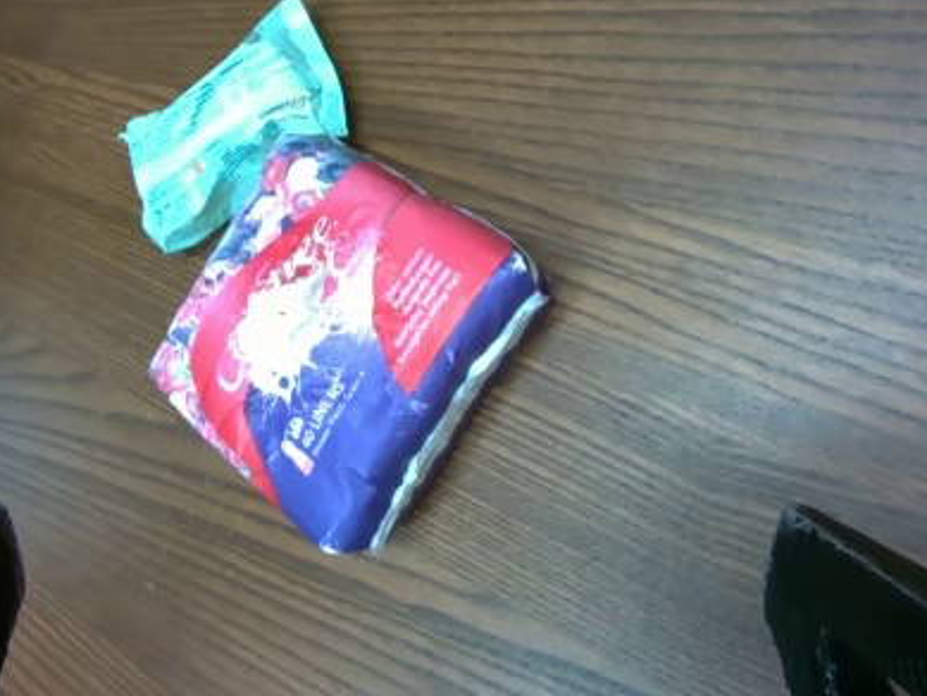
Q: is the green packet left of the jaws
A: Yes
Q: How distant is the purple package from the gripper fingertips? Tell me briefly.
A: The purple package lies roughly 19.1 centimeters from the fingertips.
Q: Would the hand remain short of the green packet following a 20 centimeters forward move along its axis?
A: Yes
